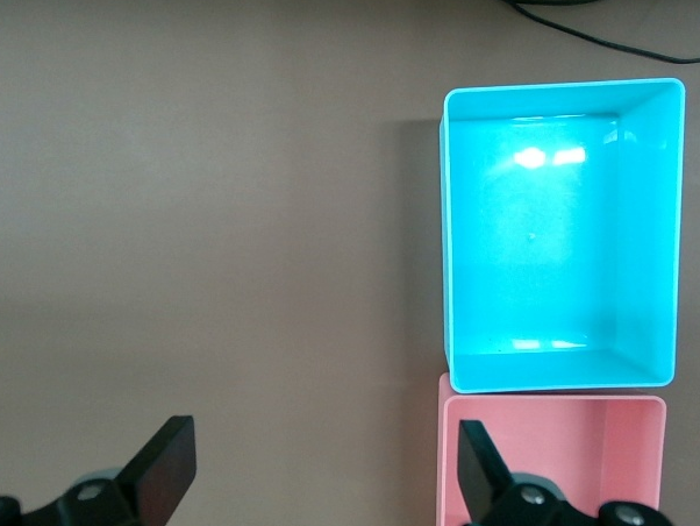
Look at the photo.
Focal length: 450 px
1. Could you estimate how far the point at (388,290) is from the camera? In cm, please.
roughly 57.6 centimetres
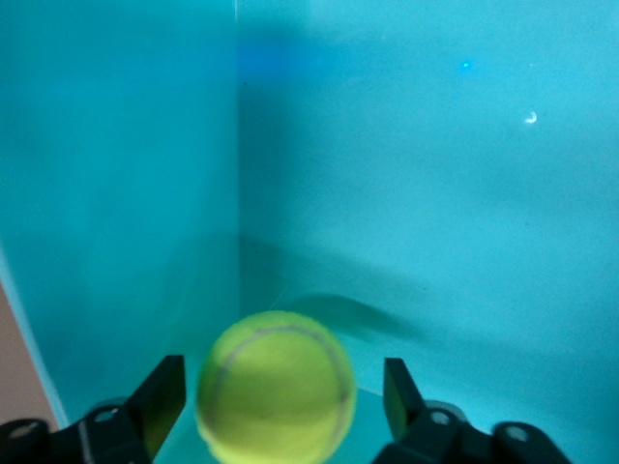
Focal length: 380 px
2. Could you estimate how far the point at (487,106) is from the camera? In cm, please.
roughly 12.6 centimetres
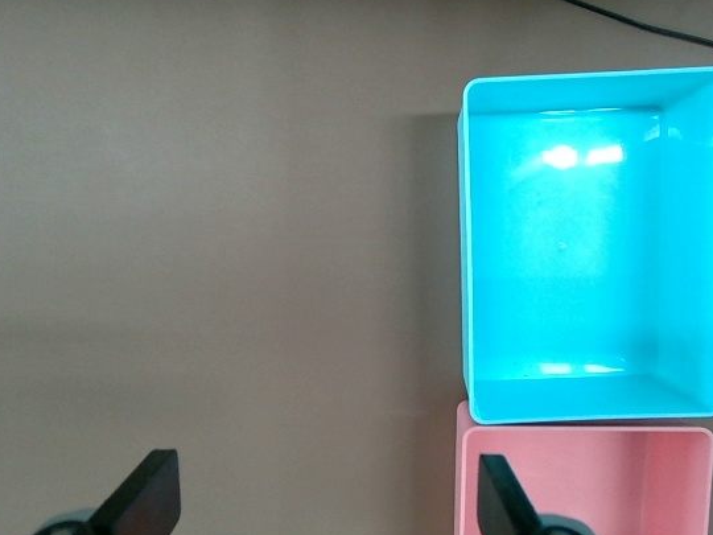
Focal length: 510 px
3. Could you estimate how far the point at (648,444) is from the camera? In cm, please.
roughly 57.0 centimetres
